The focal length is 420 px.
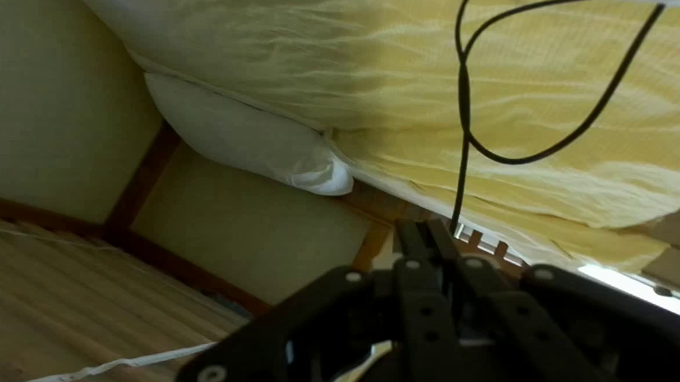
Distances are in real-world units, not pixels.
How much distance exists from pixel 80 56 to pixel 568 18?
1226mm

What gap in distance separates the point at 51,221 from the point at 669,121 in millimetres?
1537

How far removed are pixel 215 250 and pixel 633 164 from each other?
51.32 inches

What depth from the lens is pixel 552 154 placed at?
661mm

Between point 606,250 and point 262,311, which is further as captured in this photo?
point 262,311

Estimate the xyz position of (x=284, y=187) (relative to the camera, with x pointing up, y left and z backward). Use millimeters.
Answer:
(12, 203, -1557)

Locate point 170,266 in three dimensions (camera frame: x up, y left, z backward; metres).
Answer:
(-0.272, 0.604, -1.524)

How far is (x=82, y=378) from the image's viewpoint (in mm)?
561

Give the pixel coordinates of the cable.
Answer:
(464, 99)

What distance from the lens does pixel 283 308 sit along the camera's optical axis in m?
0.106

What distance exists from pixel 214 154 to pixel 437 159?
823 mm

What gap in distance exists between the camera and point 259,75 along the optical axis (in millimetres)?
1014

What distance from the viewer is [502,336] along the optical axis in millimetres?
93

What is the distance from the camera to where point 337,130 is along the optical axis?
1105 mm

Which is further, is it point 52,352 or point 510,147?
point 510,147

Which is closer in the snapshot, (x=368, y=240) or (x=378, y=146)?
(x=378, y=146)

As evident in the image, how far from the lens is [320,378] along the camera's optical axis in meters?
0.108

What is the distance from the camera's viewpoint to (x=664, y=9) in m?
0.371
